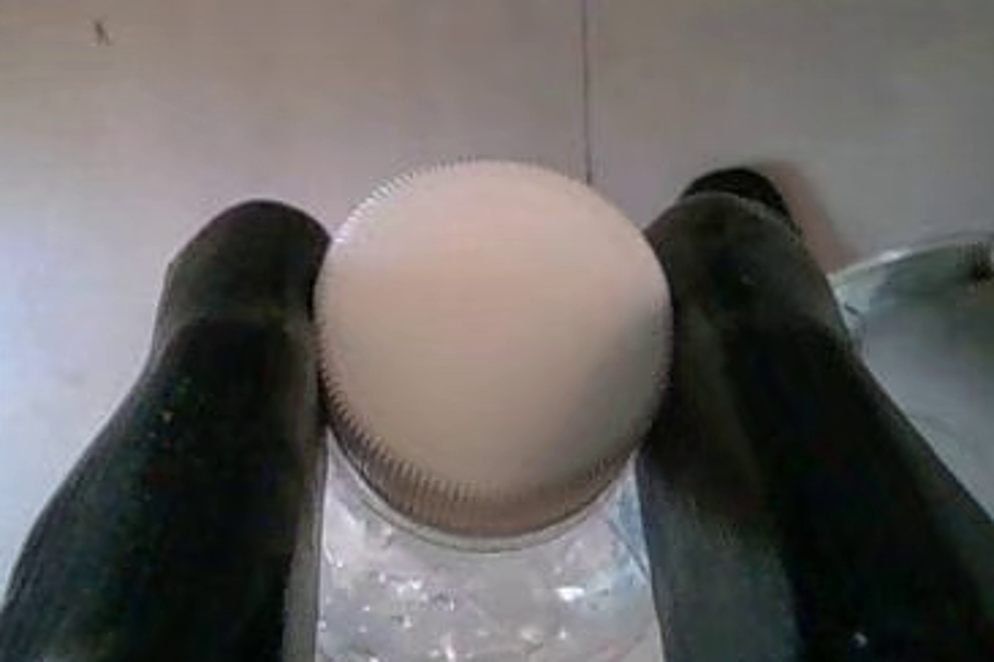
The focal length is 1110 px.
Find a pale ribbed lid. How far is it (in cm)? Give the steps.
Position in the image: (490, 299)
Opposite edges: (492, 164), (492, 533)
Span in the image = 533 - 164 = 369 px
True span ~ 3.0 cm
Distance = focal length * true span / span in the image = 1110 * 3.0 / 369 = 9.0 cm
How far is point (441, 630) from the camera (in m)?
0.113
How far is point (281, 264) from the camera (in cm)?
8.6
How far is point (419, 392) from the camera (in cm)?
8.2
